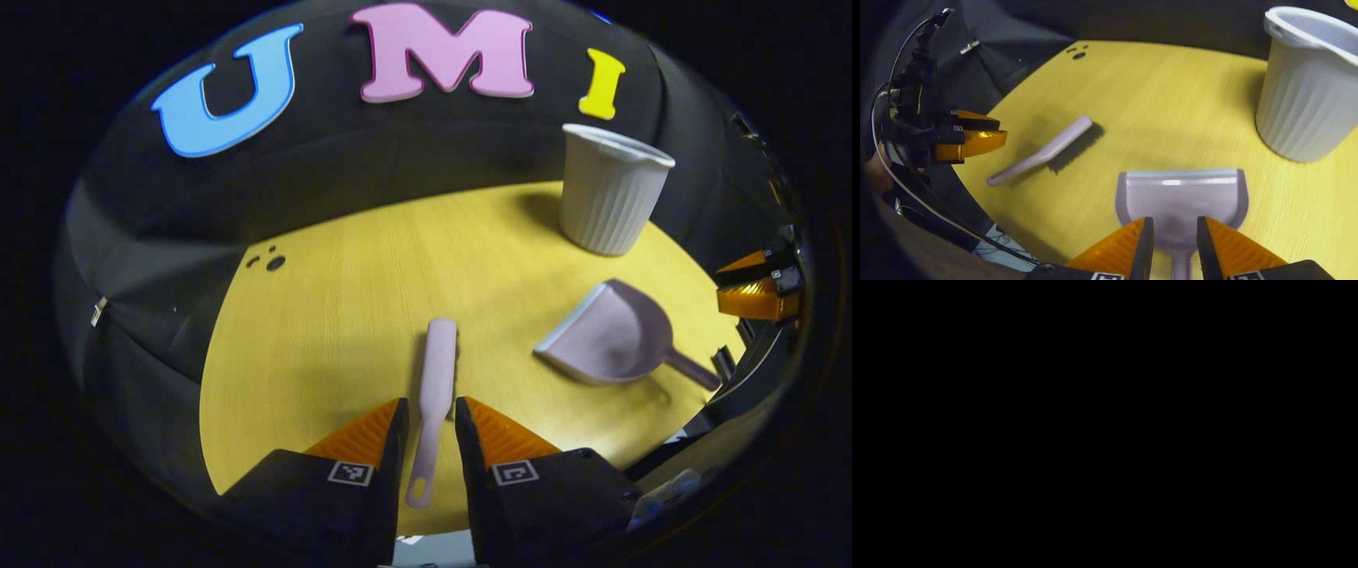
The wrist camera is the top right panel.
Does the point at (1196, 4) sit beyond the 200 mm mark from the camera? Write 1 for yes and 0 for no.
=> 1
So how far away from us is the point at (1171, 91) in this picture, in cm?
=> 45.2
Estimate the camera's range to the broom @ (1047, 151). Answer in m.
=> 0.351
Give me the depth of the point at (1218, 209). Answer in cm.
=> 23.8
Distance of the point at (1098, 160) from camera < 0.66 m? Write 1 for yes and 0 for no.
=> 1
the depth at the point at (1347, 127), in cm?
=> 13.9
